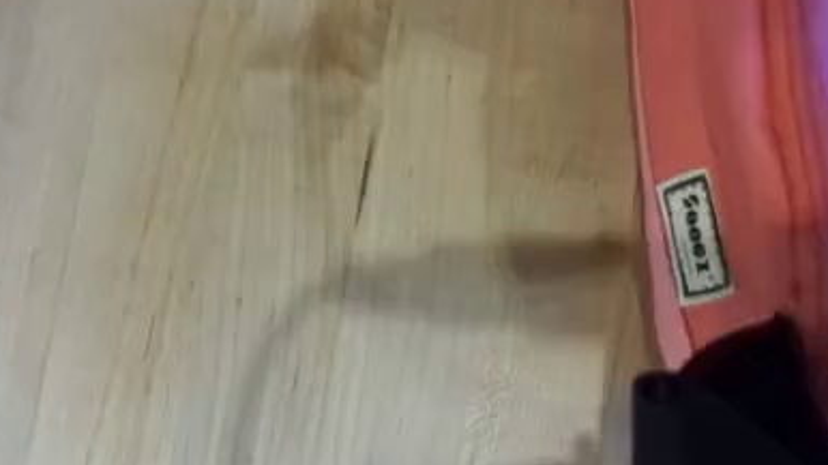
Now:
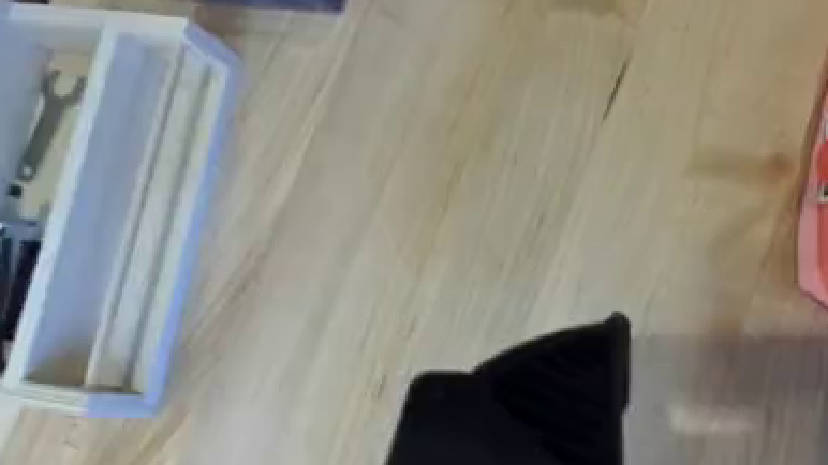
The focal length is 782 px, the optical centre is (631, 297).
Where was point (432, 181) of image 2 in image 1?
[118, 352]
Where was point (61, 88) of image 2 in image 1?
out of view
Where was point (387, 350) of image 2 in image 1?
out of view
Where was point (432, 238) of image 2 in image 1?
[137, 438]
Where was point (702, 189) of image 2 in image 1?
[512, 299]
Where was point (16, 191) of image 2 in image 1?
out of view
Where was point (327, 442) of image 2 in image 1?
out of view
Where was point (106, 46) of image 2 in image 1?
out of view
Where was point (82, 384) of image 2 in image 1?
out of view
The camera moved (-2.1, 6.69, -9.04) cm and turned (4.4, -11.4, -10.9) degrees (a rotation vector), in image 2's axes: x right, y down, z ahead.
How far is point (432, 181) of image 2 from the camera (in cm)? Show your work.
Match in image 1: (118, 352)
Lens distortion: small
Corrected for the turn = (118, 352) rotated by (-4.4, 11.4, 10.9) degrees = (309, 329)
Shift in y = 329 − 181 = 148 px
Pixels from centre = 329 − 297 = 32 px
Depth = (focal length × move down − pixels from centre × move ahead) ÷ shift = (782 × 6.69 − 32 × (-9.04)) ÷ 148 = (5231.58 − (-289.28)) ÷ 148 = 5520.86 ÷ 148 = 37.3 cm
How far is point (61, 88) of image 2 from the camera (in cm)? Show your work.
Match in image 1: out of view, so can't triangulate
Estimated depth ≈ 39.8 cm
